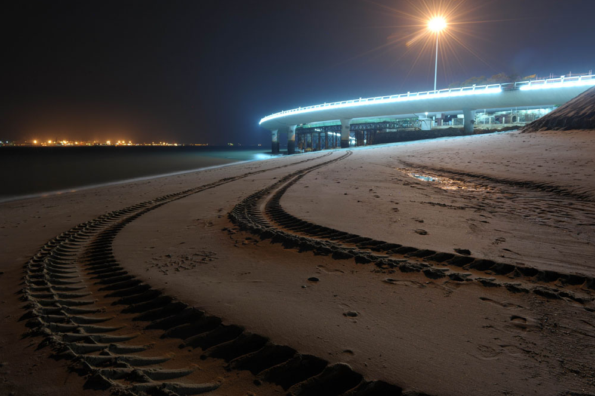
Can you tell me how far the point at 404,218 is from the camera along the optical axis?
5217 mm

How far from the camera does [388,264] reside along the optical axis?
3446 mm

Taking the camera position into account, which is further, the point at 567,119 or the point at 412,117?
the point at 412,117

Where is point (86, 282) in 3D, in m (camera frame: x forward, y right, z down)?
(3.41, -2.43, 0.97)

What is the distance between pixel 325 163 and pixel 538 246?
13.7 meters

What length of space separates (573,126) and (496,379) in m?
18.9

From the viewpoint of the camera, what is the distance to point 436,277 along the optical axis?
3116 mm

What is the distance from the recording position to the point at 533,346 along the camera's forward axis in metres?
2.04

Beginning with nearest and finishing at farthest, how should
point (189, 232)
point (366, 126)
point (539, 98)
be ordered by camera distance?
point (189, 232) → point (539, 98) → point (366, 126)

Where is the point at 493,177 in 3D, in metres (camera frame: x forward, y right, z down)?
(9.03, 6.02, -0.62)

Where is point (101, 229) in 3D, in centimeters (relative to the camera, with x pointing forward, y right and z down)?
(581, -385, 62)

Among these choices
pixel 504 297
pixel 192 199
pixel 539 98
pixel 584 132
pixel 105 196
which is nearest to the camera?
pixel 504 297

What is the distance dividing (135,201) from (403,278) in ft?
27.6

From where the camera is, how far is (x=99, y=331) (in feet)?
8.05

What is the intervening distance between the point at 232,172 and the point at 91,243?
38.2ft

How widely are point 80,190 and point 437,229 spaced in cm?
1554

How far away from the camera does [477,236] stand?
4.27 metres

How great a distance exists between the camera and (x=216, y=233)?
16.7ft

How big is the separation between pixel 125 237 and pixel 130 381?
3.86 meters

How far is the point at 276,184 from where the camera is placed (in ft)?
33.9

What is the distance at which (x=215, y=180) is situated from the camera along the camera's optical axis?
13152 mm

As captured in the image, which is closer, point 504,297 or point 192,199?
point 504,297

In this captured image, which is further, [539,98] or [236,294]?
[539,98]
